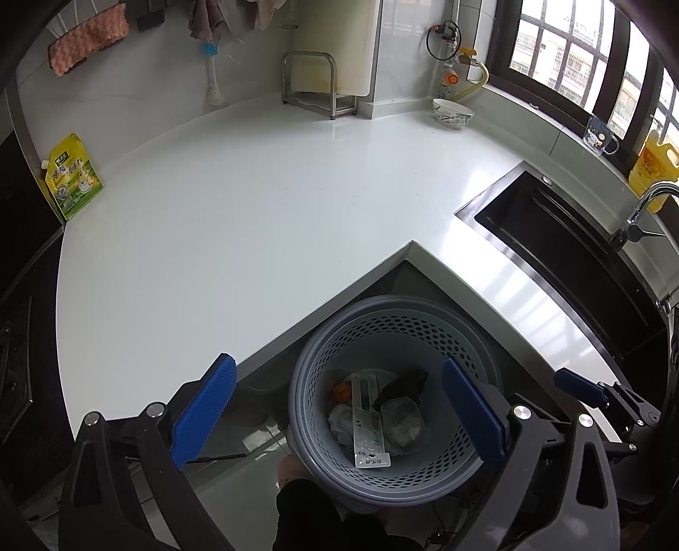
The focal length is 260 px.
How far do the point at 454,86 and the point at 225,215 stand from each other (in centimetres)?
71.4

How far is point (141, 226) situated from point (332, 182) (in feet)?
1.002

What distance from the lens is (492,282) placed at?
0.273 metres

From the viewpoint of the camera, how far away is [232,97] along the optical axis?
19.63 inches

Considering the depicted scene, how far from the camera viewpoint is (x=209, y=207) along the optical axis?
1.069ft

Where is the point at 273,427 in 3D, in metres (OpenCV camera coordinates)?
(-0.251, 0.539, 0.852)

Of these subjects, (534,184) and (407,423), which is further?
(534,184)

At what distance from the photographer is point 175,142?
1.554ft

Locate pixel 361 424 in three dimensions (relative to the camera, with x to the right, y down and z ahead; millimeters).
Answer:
(38, 239, 394)

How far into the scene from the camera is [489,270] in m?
0.284

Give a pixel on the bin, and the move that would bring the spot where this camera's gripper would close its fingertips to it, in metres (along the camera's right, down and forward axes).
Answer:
(488,360), offset (0.193, 0.064, 0.155)

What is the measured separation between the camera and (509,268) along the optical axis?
287mm

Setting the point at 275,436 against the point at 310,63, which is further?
the point at 275,436

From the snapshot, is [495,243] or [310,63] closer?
[495,243]

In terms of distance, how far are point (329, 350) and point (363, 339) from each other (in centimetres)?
7.7

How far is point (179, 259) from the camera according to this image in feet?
0.895

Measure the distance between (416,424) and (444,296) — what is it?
266 mm

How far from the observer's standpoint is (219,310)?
9.37 inches
